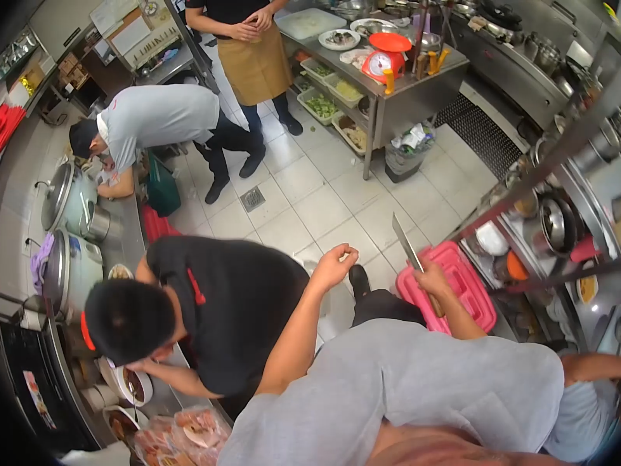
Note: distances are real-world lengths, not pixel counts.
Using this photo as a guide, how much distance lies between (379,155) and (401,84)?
60.6 cm

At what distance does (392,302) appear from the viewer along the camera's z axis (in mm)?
764

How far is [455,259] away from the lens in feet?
2.630

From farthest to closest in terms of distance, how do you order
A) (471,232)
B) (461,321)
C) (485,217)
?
(471,232), (485,217), (461,321)

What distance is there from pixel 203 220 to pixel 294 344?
1.480 m

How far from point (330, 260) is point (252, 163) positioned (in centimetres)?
137.8

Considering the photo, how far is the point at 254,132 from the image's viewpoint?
67.44 inches

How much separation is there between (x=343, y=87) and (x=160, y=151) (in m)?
1.526

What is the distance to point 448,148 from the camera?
59.16 inches

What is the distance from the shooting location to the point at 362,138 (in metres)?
1.385

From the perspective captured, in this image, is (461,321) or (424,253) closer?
(461,321)

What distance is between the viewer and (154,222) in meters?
1.031

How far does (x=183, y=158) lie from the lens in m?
1.798

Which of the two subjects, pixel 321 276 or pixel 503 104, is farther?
pixel 503 104

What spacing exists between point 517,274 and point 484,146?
1.349 metres

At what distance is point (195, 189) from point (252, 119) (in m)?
0.710

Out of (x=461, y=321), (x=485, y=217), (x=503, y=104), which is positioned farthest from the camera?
(x=503, y=104)

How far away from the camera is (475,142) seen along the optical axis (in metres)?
1.472

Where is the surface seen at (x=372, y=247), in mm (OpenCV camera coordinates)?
(373, 92, 1417)

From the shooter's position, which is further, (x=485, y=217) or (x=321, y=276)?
(x=485, y=217)

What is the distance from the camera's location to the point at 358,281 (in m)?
1.346

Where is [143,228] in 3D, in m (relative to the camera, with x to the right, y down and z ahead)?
(-0.718, -0.001, 0.840)

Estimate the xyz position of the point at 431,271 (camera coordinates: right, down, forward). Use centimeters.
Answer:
(29.1, 10.0, 52.1)
